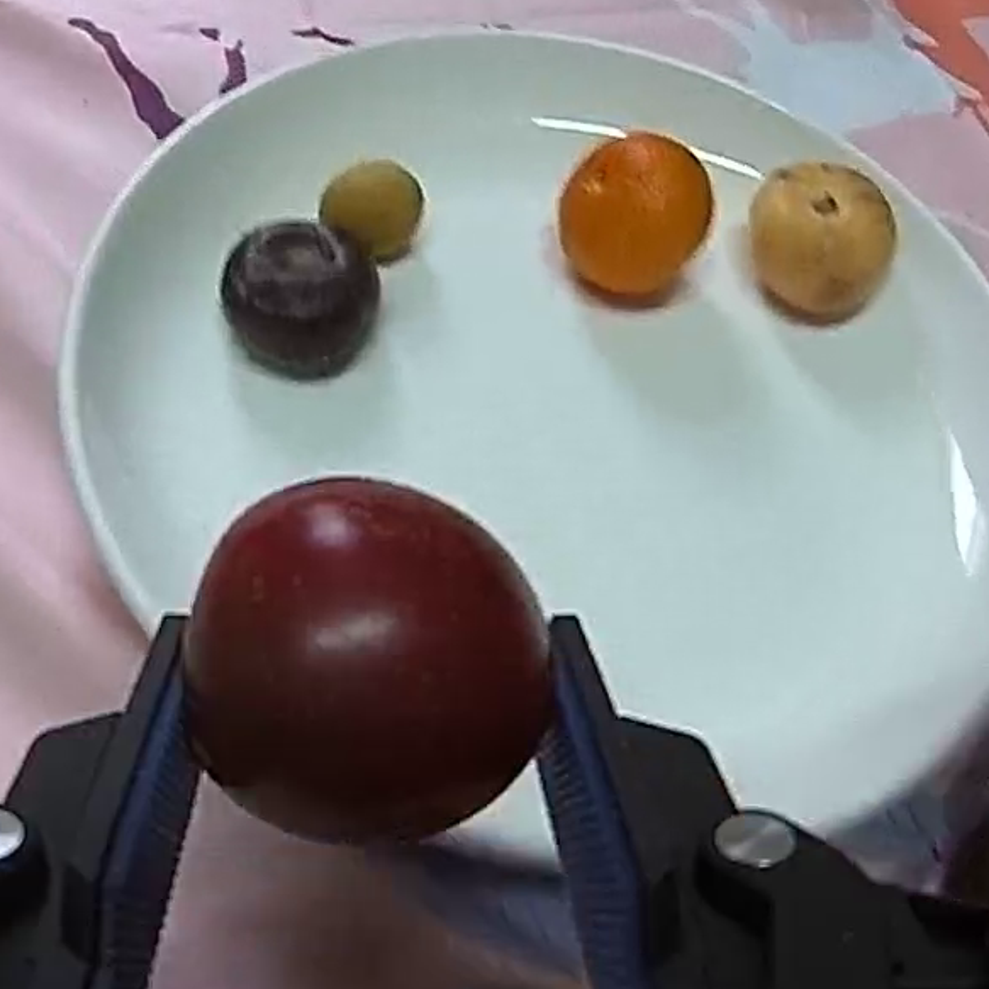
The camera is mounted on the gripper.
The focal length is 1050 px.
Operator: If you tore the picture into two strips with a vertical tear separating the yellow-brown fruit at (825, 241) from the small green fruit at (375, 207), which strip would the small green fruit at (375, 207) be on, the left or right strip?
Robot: Left.
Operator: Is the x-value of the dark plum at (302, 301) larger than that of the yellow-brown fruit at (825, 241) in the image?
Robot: No.
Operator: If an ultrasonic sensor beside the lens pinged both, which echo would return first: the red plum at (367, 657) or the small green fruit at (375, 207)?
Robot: The red plum.
